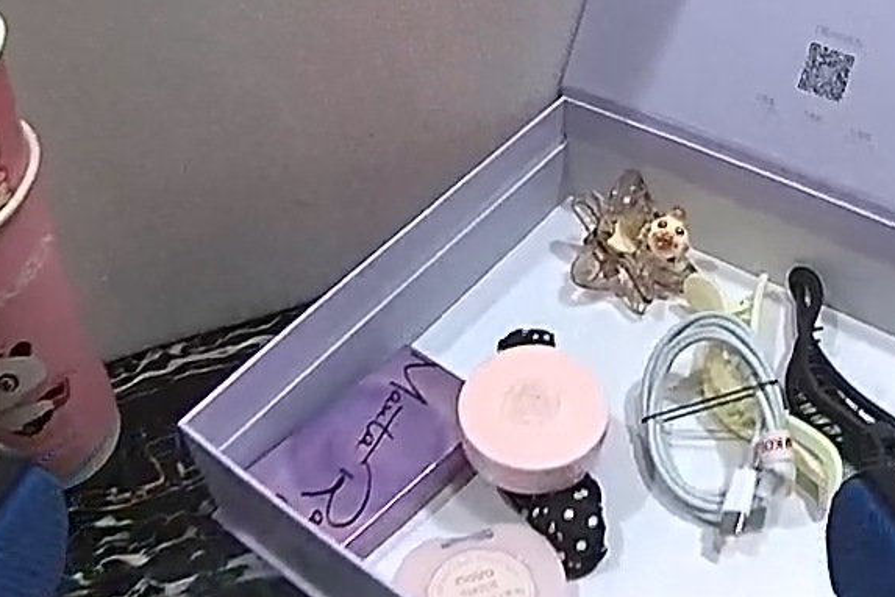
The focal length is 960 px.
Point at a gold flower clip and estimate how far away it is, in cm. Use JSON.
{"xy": [631, 239], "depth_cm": 39.4}
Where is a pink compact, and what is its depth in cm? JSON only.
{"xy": [486, 594], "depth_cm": 28.7}
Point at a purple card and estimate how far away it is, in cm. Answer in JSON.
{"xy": [366, 450], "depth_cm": 32.8}
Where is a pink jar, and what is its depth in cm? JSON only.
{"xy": [533, 422], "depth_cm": 30.4}
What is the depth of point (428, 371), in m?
0.352
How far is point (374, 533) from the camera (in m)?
0.311
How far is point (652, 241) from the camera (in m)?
0.379
